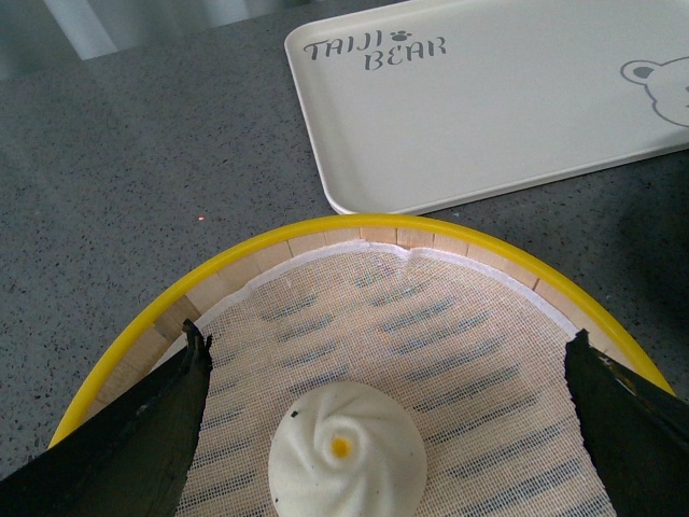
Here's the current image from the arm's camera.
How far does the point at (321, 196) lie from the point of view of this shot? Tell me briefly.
291 mm, roughly.
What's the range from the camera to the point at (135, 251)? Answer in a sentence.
I'd estimate 282 mm.
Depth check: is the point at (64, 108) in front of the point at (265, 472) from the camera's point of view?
no
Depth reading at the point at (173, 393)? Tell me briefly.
Somewhere near 81 mm.
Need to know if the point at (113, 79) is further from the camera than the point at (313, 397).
yes
